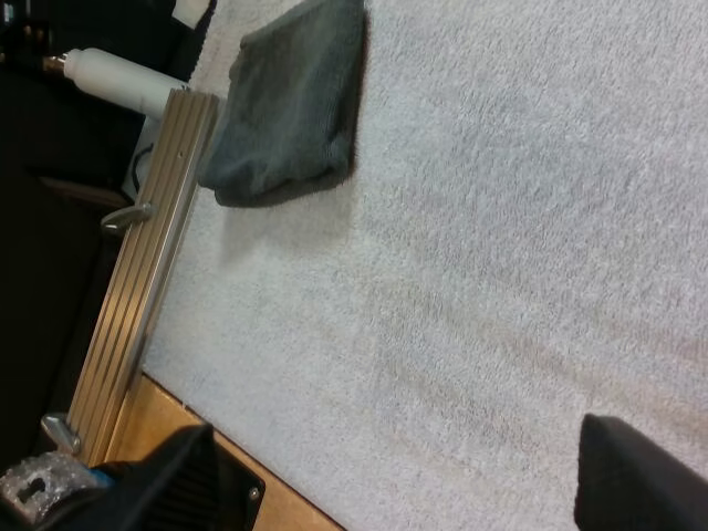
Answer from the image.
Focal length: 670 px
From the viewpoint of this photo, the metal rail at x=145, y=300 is 64.7 cm away.
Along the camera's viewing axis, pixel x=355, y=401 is 44.9 cm out.
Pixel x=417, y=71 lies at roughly 45.6 cm from the camera.
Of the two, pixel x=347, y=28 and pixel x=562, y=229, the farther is pixel x=347, y=28.
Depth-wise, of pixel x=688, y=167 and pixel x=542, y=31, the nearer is pixel x=688, y=167.
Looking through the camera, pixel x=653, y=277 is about 32.7 cm away.
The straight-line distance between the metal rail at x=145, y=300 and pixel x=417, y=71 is 35.0 cm.
